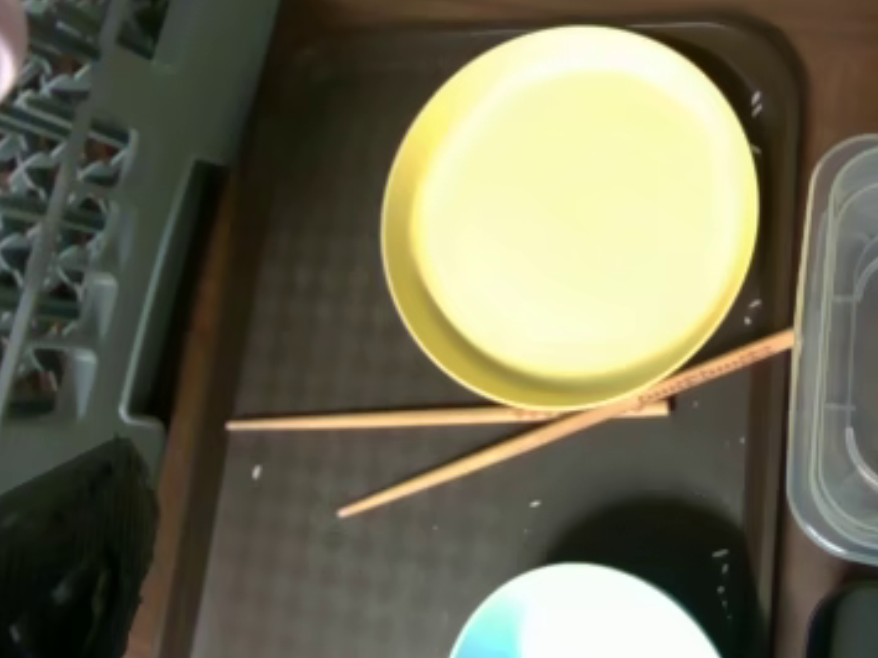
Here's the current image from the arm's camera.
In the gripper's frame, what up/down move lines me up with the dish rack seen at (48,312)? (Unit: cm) Move 12.8 cm down.
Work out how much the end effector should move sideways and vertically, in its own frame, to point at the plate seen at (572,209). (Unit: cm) Go 1.4 cm to the right and 8.8 cm down.
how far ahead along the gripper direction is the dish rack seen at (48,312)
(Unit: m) That'd be 0.256 m.
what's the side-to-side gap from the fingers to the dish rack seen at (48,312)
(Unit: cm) From here, 23.7 cm to the left.
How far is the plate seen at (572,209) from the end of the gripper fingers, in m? It measures 0.302 m.
